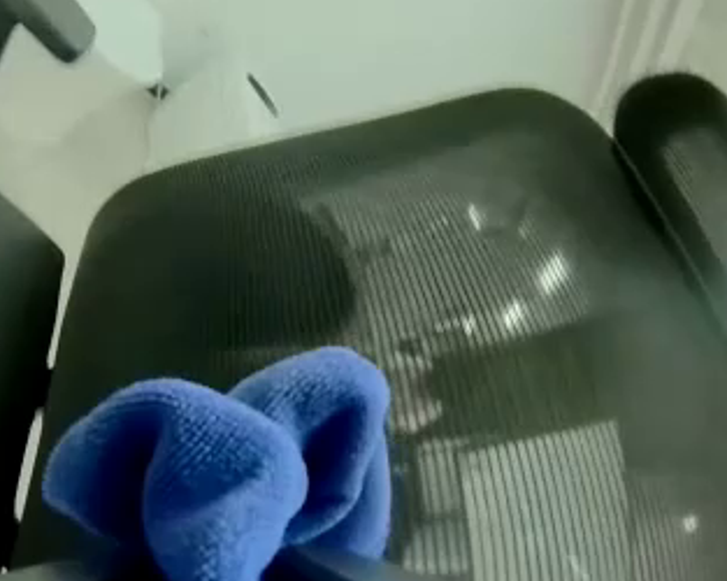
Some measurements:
**Question:** If I'm looking through this camera, how far away is point (314, 91) in millimeters? Use a full sentence.
**Answer:** The camera's distance to point (314, 91) comes out to 1928 mm.

**Question:** Point (112, 54): more than 1100 mm from the lens or not? (Y/N)
**Answer:** N

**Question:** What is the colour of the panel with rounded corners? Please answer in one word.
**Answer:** Black

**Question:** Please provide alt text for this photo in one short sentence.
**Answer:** A bunched blue cloth appears in front of a dark mesh surface.

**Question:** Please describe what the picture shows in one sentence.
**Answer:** The picture shows a crumpled blue cloth at the lower left, in front of a dark, finely striped mesh panel with rounded corners, with pale surfaces in the background.

**Question:** Please estimate how far the bunched blue cloth near (224, 470) lies from point (240, 498). (in millimeters) Use a full sentence.
**Answer:** Going straight from the bunched blue cloth near (224, 470) to point (240, 498) covers 7 mm.

